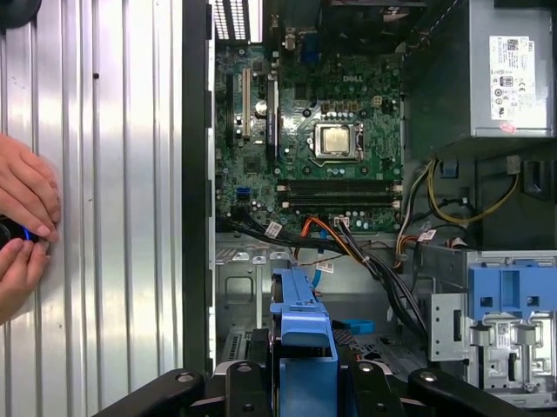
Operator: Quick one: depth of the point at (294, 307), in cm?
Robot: That's 14.6 cm.
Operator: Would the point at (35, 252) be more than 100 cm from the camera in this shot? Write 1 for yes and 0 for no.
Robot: 0
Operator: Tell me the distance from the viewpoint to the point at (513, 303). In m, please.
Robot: It's 0.308 m away.
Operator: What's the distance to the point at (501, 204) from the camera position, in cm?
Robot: 40.7 cm or so.
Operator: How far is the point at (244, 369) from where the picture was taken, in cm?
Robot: 10.8 cm, roughly.
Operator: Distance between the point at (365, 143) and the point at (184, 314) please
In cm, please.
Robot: I'd say 31.3 cm.
